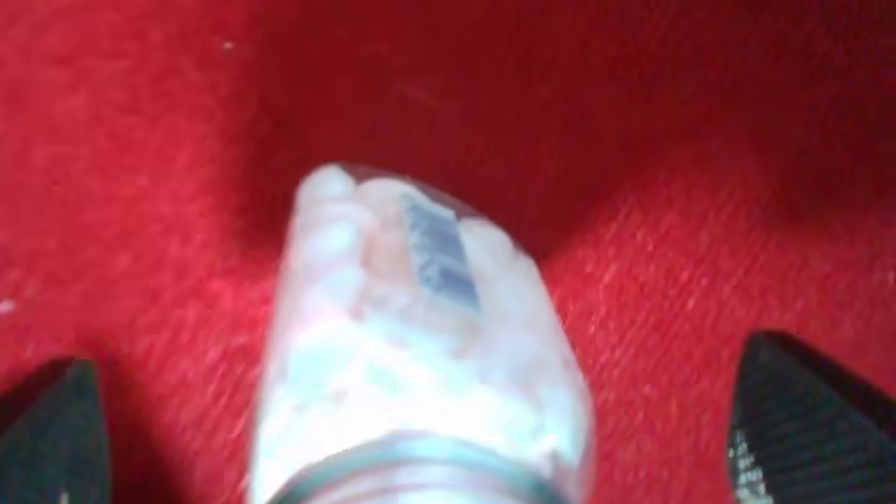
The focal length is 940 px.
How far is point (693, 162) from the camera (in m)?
0.157
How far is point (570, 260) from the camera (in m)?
0.162
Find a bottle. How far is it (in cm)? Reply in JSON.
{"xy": [423, 405], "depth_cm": 9.5}
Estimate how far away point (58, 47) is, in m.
0.146
